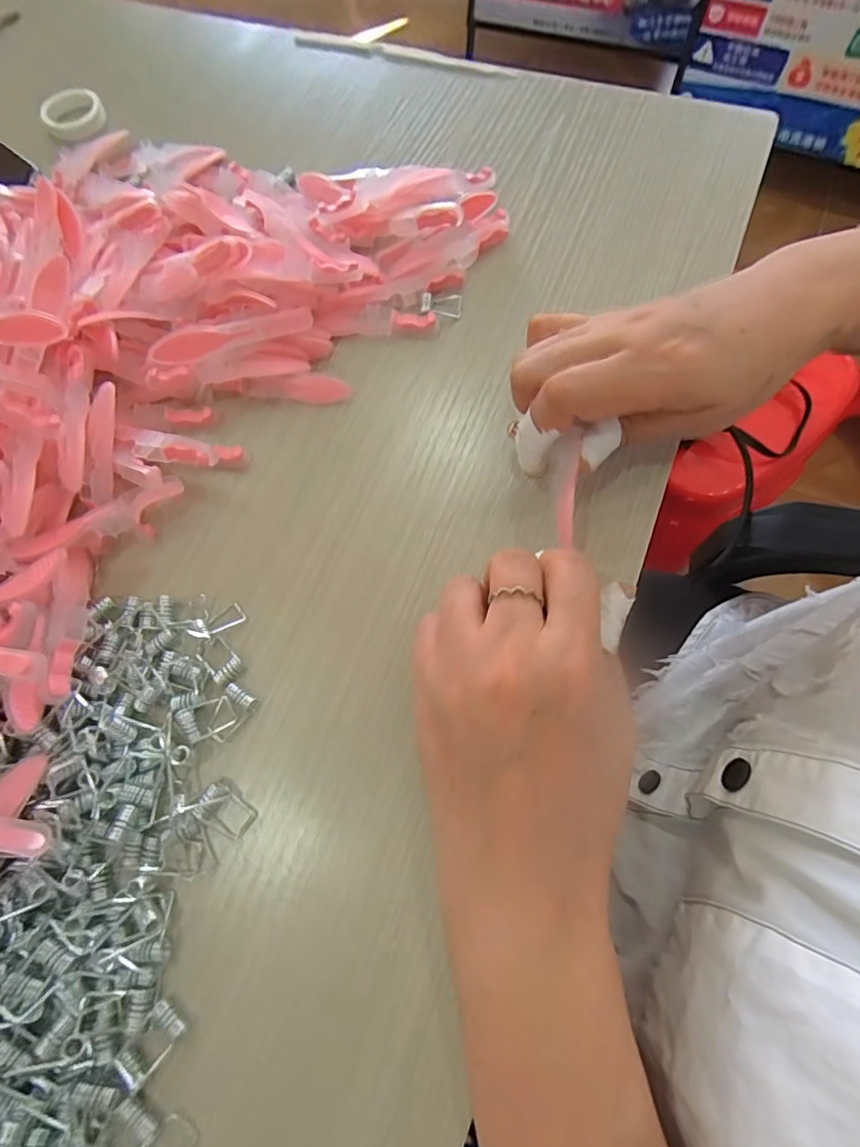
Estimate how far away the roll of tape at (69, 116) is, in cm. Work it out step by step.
Edge pixels: (39, 116), (106, 116)
True span ≈ 4.7 cm
Apparent span = 106 − 39 = 67 px
Focal length ≈ 540 px
Distance from the camera = focal length × true span ÷ apparent span = 540 × 4.7 ÷ 67 = 37.9 cm
